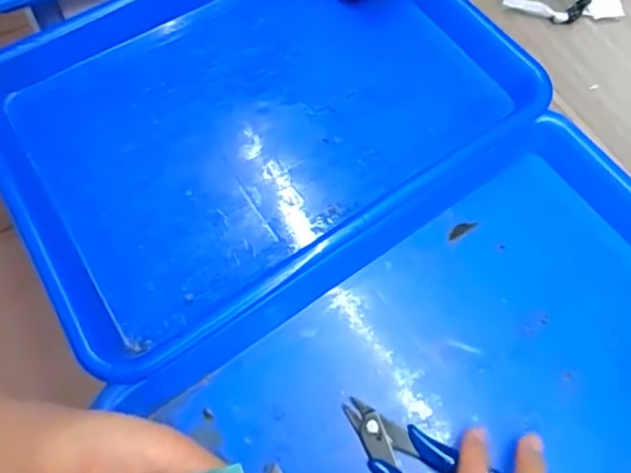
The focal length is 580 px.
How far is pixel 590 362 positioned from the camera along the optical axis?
1.085ft

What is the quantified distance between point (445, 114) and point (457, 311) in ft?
0.451

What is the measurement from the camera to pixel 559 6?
17.00 inches

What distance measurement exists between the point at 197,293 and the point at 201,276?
1.1 cm

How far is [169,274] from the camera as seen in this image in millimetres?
355

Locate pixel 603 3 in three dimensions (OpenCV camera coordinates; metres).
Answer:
(0.229, -0.185, 0.427)

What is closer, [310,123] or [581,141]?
[581,141]

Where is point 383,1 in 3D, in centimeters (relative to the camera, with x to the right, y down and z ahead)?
(5.4, -18.7, 43.7)

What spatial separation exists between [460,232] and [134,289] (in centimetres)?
20.1

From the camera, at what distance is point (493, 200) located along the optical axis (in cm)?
36.5

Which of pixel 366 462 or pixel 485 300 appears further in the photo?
pixel 485 300

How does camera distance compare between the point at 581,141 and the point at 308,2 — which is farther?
the point at 308,2

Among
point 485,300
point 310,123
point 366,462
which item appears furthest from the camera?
point 310,123

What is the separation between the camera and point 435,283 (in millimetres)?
353

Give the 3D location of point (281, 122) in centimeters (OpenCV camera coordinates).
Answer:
(-2.4, -8.0, 39.8)

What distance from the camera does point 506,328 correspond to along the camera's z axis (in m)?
0.342

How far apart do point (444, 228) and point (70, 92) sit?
277 millimetres

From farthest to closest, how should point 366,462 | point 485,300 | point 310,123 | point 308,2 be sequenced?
point 308,2 > point 310,123 > point 485,300 > point 366,462

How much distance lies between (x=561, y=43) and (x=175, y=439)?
384 mm

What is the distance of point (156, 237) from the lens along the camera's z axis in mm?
366

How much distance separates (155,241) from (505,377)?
0.222 meters

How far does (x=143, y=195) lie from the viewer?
0.378 metres

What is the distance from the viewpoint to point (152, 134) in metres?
0.397
